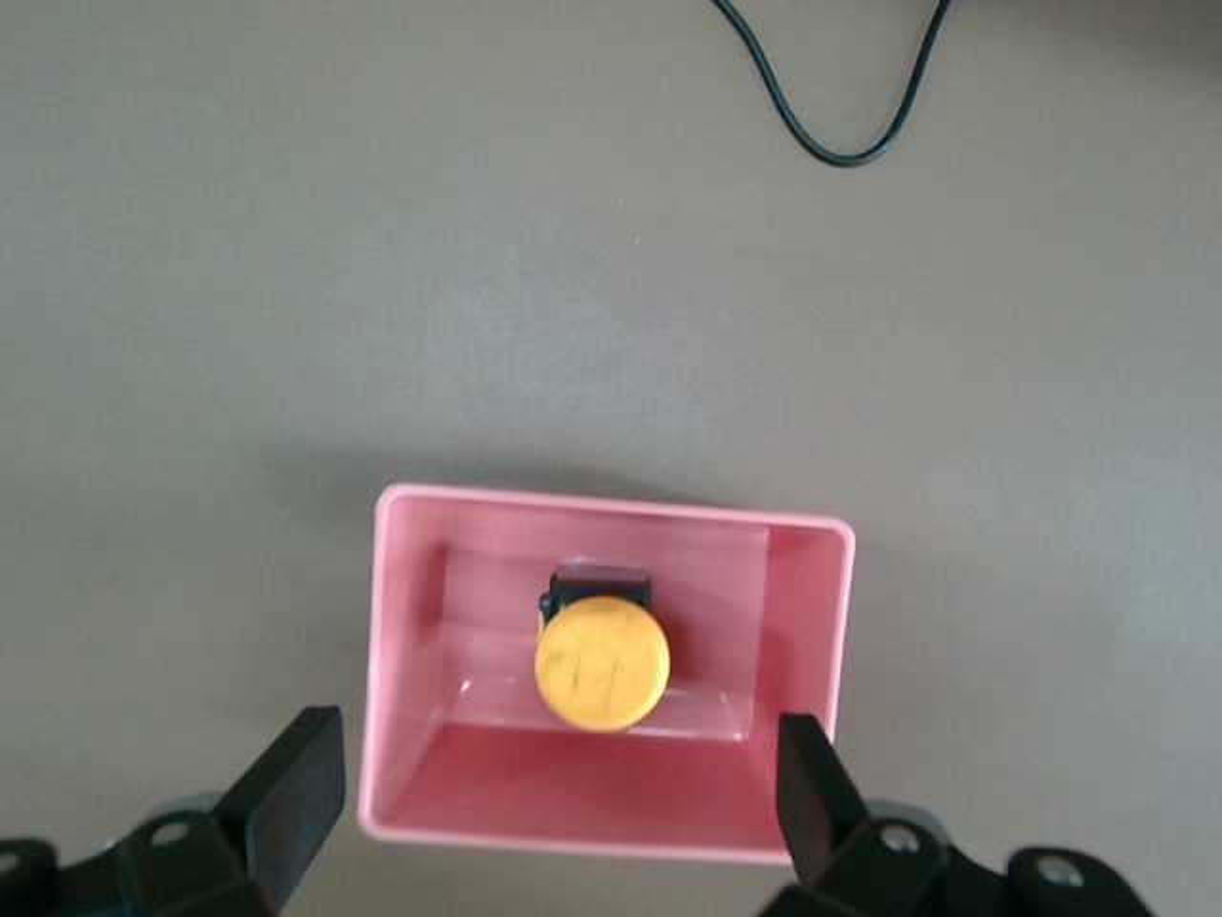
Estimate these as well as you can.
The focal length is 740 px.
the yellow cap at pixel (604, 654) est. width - 4 centimetres
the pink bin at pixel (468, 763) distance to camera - 27 centimetres
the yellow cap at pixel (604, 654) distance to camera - 21 centimetres
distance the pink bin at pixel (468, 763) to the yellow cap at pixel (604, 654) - 9 centimetres
